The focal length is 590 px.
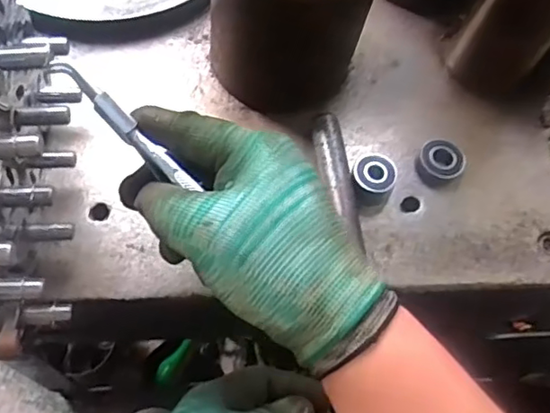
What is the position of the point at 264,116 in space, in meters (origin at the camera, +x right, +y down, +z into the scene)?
(-0.008, -0.071, 0.460)

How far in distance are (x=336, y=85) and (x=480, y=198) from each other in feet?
0.452

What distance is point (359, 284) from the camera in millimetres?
270

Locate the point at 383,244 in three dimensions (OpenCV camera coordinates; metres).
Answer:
(0.076, 0.027, 0.428)

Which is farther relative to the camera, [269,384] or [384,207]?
[384,207]

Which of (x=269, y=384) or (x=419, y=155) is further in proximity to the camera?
(x=419, y=155)

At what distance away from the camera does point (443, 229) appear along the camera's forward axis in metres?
0.439

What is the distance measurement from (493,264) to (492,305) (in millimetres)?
159

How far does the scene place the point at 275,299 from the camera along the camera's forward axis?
0.264 meters

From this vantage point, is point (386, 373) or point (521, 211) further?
point (521, 211)

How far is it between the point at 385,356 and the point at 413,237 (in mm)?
182

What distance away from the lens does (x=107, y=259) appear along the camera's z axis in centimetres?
39.9

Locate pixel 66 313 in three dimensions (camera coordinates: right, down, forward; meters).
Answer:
(-0.128, 0.066, 0.355)

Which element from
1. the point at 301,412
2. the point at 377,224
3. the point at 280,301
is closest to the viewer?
the point at 280,301

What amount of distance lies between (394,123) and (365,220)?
0.291 ft

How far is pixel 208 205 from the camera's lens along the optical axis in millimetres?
272

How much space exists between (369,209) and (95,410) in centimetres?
51.9

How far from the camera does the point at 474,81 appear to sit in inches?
19.27

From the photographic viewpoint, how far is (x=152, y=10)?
467 mm

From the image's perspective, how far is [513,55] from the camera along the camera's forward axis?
459 millimetres

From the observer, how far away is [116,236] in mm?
407

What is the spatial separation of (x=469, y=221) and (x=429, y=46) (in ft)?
0.532

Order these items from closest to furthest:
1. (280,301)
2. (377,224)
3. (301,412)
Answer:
(280,301) < (301,412) < (377,224)
